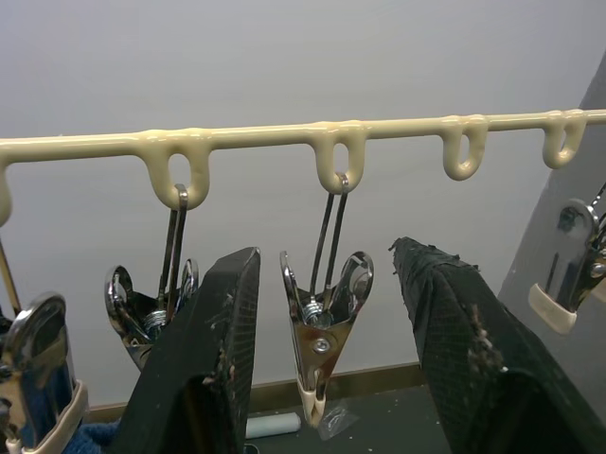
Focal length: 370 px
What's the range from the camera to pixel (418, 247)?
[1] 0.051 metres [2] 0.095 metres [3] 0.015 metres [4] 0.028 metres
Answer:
[2] 0.095 metres
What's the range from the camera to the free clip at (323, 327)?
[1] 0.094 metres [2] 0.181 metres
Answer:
[2] 0.181 metres
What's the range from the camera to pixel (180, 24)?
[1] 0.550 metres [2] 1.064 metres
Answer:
[1] 0.550 metres
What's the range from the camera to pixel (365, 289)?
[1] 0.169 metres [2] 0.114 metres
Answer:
[1] 0.169 metres
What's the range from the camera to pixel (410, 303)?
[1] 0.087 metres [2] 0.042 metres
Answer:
[1] 0.087 metres
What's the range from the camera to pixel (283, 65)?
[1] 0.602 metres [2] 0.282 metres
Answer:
[1] 0.602 metres
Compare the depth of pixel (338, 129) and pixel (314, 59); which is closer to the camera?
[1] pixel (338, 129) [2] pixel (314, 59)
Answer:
[1] pixel (338, 129)
